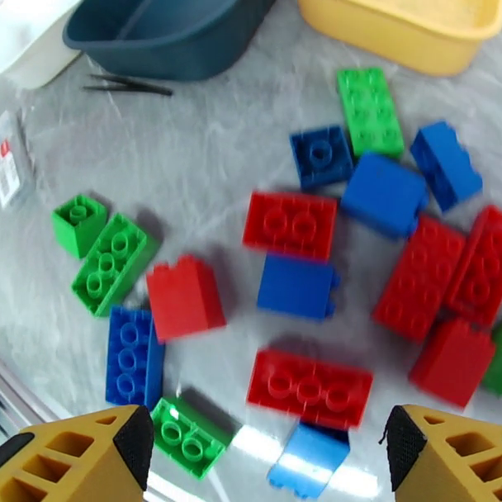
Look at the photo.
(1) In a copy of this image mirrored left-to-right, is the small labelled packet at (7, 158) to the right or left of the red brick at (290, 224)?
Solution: right
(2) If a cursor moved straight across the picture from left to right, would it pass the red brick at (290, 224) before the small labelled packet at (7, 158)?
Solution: no
